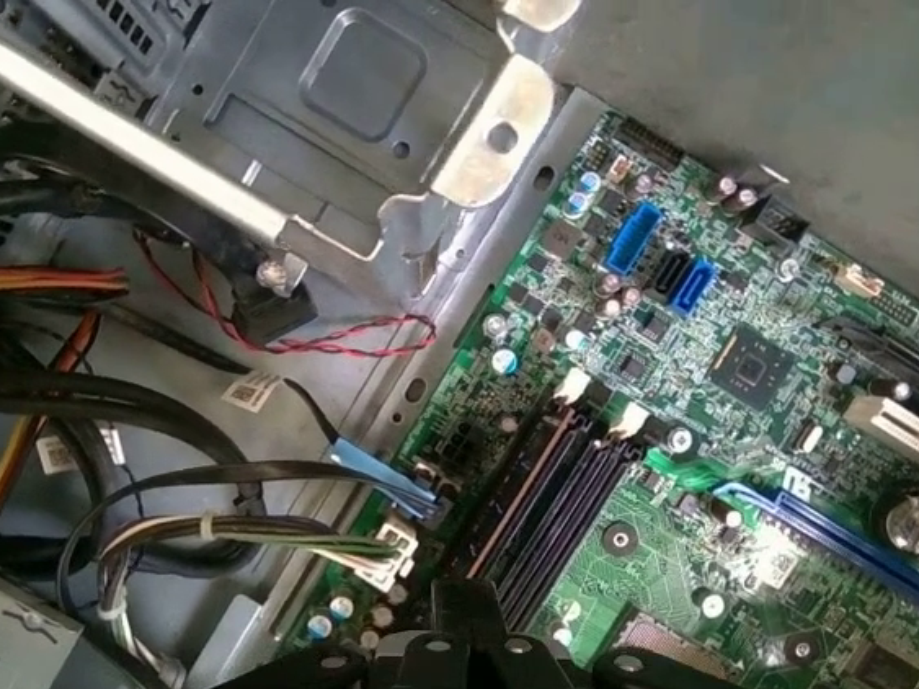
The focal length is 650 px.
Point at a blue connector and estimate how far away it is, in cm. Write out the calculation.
Position in the image: (634, 237)
Endpoints: (615, 271), (650, 205)
Size in the image = sqrt((650 - 615)^2 + (271 - 205)^2) = 75 px
Actual size: about 2.4 cm
Distance from the camera = focal length * actual size / size in the image = 650 * 2.4 / 75 = 20.8 cm
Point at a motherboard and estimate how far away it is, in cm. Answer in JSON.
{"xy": [673, 440], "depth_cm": 21.2}
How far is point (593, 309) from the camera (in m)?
0.21
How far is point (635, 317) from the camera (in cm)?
21.2
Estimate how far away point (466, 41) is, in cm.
21.9
